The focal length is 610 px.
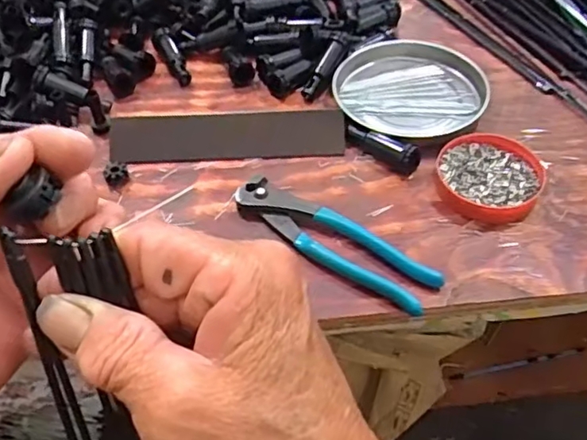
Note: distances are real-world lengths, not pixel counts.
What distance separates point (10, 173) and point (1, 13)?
450 millimetres

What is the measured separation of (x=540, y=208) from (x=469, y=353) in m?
0.740

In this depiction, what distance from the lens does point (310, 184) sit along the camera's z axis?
48.7 centimetres

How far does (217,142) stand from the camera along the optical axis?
513 millimetres

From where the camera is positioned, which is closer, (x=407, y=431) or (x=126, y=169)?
(x=126, y=169)

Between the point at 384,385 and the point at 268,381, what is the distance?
810mm

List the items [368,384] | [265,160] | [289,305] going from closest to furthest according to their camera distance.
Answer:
1. [289,305]
2. [265,160]
3. [368,384]

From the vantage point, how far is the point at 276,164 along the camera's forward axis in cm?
50.3

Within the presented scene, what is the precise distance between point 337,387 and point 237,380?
0.107 ft

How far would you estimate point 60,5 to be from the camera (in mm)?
582

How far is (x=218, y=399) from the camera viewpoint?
0.172 meters

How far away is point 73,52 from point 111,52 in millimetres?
35

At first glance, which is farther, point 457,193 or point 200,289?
point 457,193

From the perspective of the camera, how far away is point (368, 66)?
57.1 cm

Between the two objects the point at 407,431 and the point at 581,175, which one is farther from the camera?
the point at 407,431

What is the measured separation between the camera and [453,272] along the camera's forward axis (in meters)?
0.429

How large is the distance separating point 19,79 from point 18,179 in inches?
15.20

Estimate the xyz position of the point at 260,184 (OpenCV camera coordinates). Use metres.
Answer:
(-0.026, -0.027, 0.474)

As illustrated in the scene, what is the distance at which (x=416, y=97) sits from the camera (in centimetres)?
55.2

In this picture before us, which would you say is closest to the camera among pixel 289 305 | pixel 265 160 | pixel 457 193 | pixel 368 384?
pixel 289 305

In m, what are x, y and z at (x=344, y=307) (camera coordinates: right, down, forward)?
(0.035, 0.060, 0.415)

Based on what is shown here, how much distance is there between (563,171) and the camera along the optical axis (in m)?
0.486

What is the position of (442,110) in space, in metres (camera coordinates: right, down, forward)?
(0.131, -0.096, 0.534)
